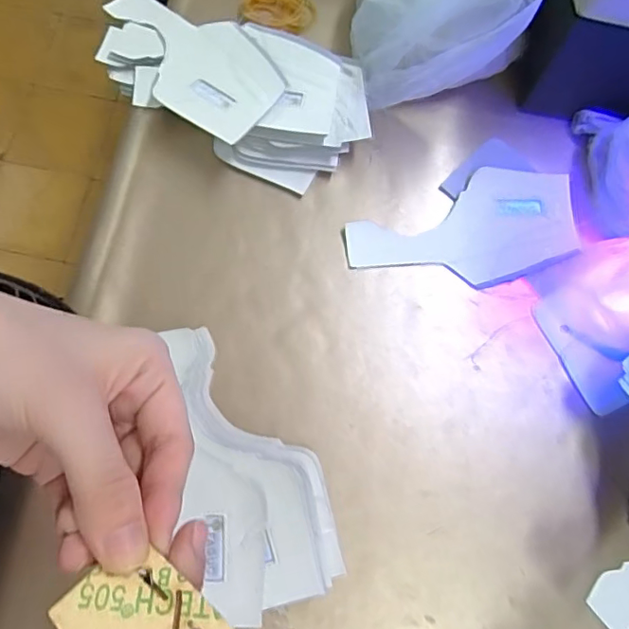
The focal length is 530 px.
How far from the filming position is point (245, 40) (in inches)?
15.13

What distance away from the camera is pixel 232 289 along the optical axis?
14.63 inches

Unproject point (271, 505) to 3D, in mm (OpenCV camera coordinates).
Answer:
(-25, 110, 308)

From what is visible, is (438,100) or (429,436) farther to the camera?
(438,100)

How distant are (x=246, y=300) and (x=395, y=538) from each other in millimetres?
181

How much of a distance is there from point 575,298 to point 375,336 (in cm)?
14.1

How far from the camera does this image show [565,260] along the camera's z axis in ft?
1.230

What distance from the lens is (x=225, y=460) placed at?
1.030 feet

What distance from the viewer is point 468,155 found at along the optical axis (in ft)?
1.304

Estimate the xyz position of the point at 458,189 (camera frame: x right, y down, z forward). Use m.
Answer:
(0.105, -0.091, 0.388)

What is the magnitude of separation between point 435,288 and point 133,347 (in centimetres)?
22.8

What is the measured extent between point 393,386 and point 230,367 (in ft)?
0.356

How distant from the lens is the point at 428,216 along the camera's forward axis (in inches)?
15.19

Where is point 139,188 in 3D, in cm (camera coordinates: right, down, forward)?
(-12.8, -9.2, 39.1)

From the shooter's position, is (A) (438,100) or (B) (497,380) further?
(A) (438,100)

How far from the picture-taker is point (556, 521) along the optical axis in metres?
0.335

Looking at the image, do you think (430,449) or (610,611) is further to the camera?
(430,449)

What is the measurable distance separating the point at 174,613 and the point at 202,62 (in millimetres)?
352

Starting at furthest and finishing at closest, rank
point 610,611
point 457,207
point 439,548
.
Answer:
point 457,207
point 439,548
point 610,611

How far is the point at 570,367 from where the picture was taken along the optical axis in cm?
36.2

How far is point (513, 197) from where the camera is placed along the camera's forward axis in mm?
389

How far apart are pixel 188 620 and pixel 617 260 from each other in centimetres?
34.7

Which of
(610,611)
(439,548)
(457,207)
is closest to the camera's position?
(610,611)
